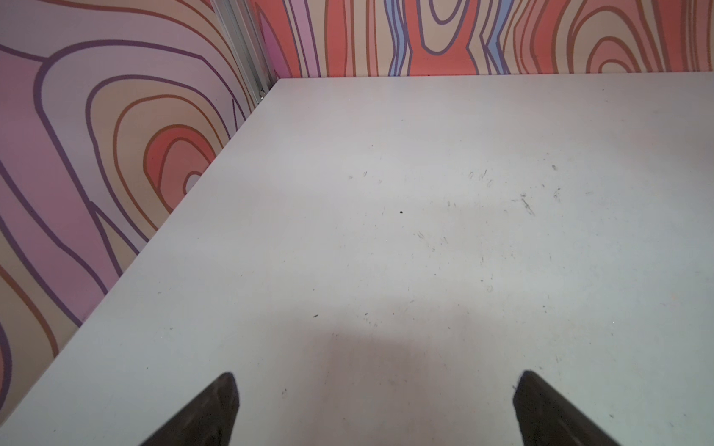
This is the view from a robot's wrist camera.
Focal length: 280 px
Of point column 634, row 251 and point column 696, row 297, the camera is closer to point column 696, row 297.
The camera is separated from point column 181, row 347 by 19.2 centimeters.
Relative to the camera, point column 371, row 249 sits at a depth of 21.4 centimeters.
